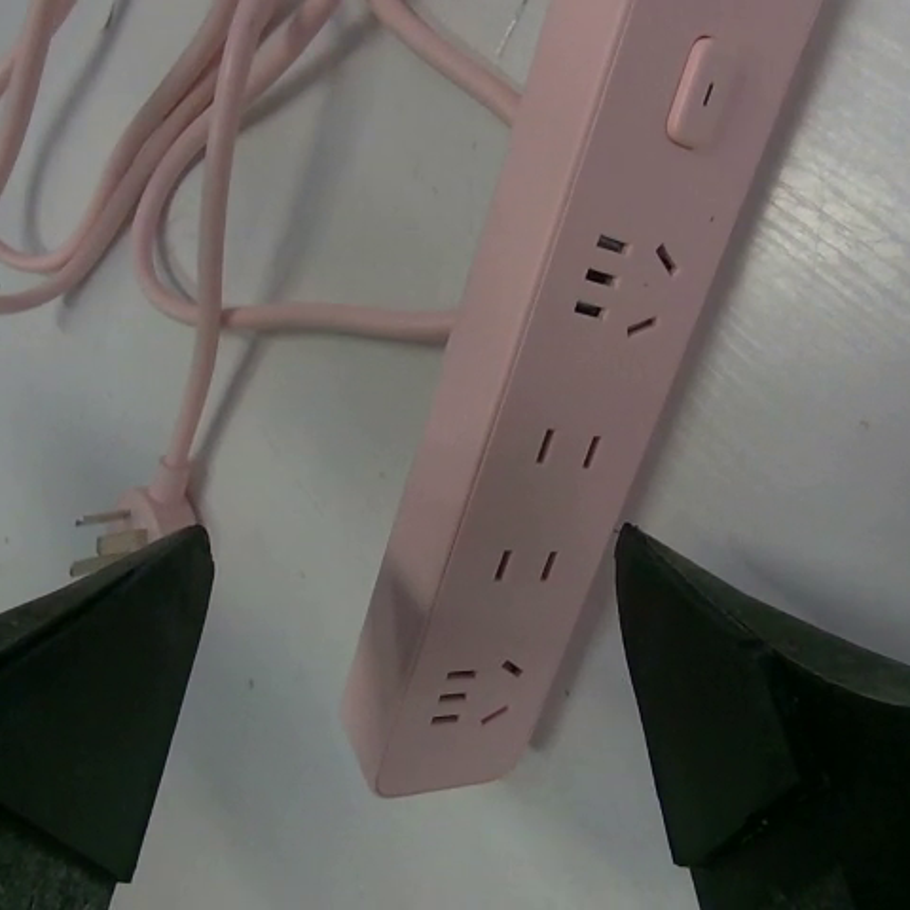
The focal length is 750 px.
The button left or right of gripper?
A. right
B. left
A
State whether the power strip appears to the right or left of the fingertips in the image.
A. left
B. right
B
